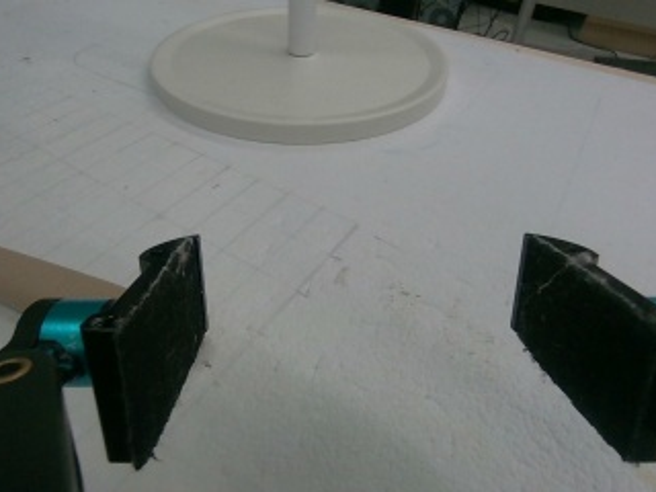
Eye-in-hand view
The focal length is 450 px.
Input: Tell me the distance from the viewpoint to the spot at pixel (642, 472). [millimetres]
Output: 133
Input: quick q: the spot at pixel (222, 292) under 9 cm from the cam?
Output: No.
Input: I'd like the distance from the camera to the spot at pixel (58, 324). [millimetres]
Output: 71
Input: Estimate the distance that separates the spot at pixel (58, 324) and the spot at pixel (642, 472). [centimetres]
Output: 15.9
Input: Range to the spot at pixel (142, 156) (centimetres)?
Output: 23.5
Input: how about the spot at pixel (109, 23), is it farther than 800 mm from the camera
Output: No.
